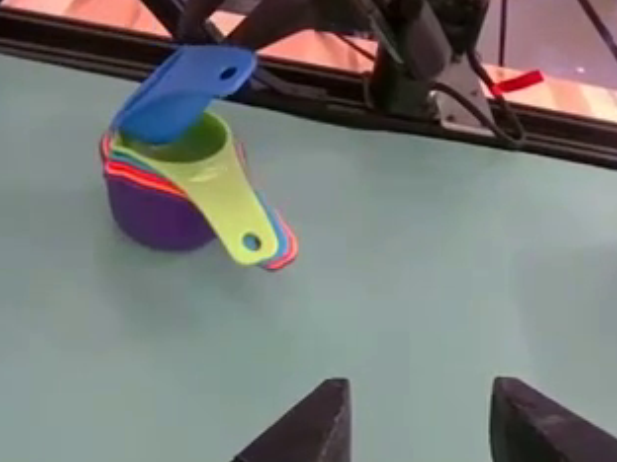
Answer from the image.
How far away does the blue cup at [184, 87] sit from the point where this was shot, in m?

Around 0.318 meters.

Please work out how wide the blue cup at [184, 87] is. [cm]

Around 3.3 centimeters.

